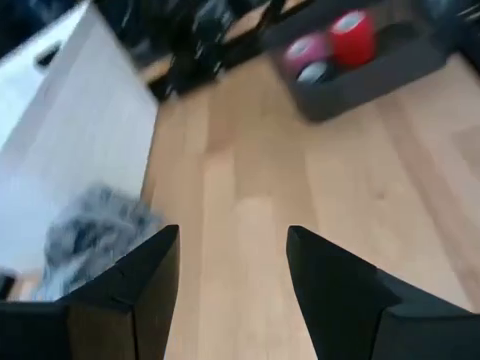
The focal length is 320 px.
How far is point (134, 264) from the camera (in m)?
0.07
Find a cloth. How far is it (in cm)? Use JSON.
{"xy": [108, 223], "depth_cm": 37.4}
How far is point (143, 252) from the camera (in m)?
0.08
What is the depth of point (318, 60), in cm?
42.0
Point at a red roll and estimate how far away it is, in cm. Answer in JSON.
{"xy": [352, 35], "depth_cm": 41.3}
